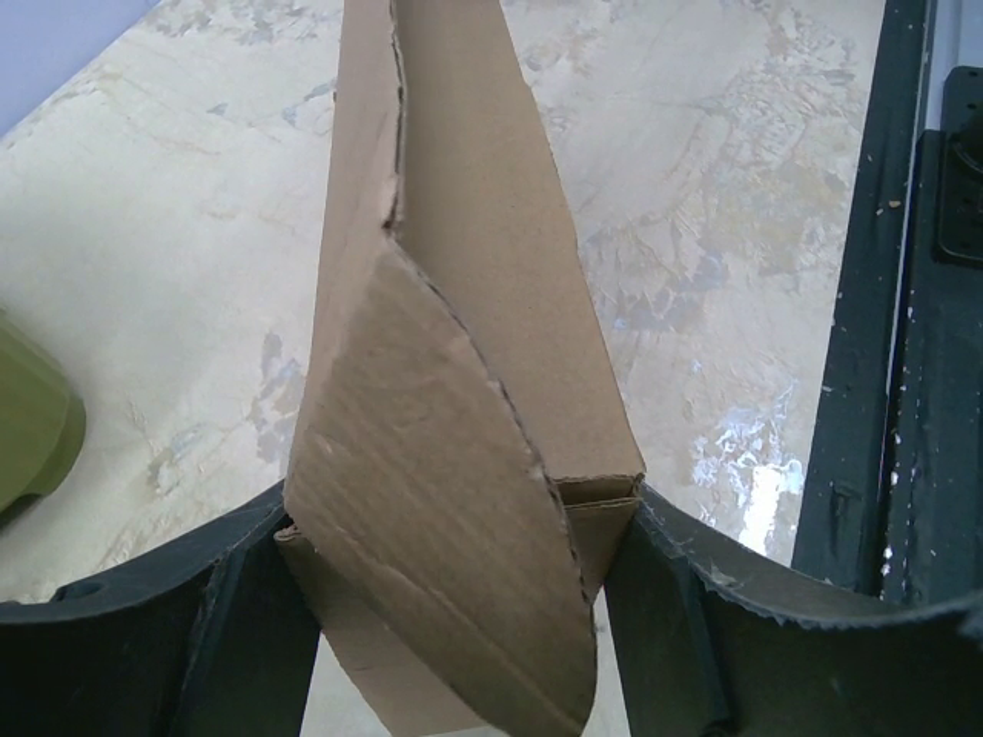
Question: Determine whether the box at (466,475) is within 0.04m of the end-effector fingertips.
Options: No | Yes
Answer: No

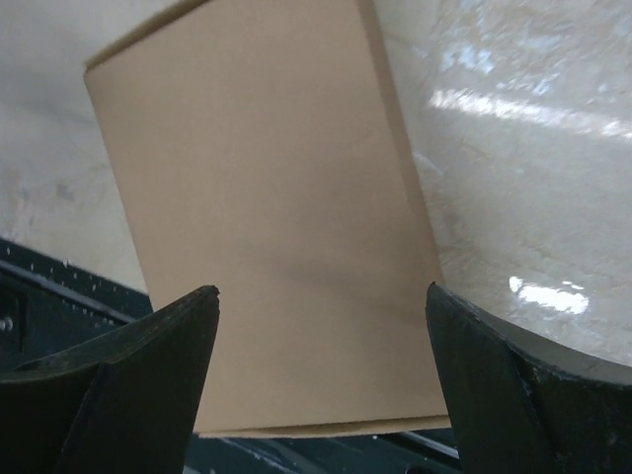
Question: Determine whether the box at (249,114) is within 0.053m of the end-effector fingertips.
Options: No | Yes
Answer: No

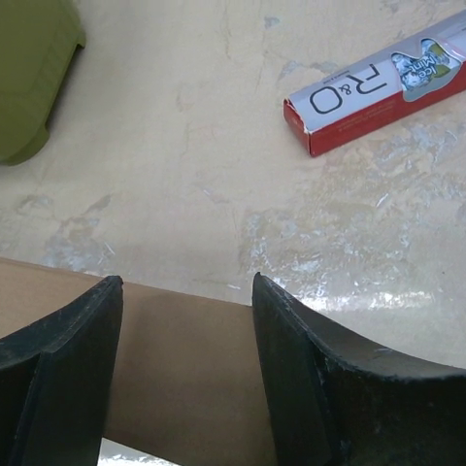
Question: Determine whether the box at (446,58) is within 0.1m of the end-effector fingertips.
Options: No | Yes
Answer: No

